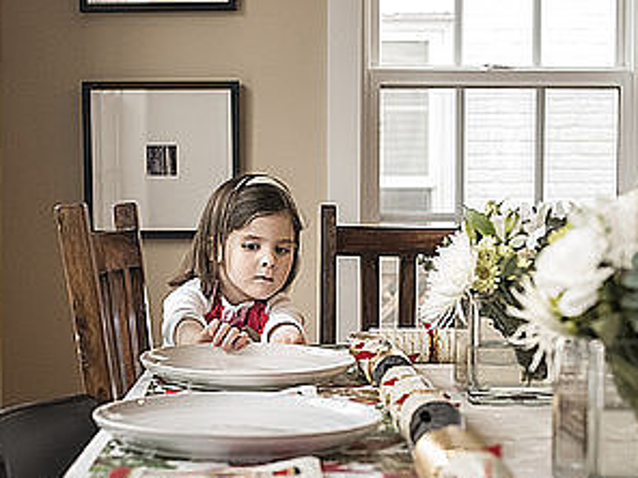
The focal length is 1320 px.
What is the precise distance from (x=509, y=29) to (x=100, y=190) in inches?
49.2

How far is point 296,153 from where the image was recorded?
12.1 feet

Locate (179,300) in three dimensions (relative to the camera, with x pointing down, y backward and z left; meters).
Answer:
(0.12, -2.58, 0.27)

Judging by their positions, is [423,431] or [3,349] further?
[3,349]

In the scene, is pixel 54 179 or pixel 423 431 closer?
pixel 423 431

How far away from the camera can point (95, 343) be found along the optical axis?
6.73ft

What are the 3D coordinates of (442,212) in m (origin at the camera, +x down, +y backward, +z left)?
(-0.08, -3.80, -0.35)

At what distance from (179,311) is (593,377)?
155 centimetres

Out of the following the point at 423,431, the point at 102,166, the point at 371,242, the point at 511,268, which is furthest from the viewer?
the point at 102,166

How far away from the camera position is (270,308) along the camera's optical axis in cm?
258

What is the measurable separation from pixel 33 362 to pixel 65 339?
11cm

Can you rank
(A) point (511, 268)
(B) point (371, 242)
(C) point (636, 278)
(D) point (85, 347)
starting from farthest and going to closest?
(B) point (371, 242)
(D) point (85, 347)
(A) point (511, 268)
(C) point (636, 278)

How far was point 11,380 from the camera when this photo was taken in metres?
3.66

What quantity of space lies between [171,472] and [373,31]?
8.95 ft

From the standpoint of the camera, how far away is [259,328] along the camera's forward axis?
261cm

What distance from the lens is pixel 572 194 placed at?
12.7 ft

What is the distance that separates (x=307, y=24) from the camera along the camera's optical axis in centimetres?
369

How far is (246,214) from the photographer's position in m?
2.62

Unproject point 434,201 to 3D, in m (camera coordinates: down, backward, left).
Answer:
(-0.11, -3.80, -0.33)

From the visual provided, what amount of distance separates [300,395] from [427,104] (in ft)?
7.15

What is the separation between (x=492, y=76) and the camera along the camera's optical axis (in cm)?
379

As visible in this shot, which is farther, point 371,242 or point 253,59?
point 253,59

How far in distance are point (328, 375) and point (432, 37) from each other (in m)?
2.17
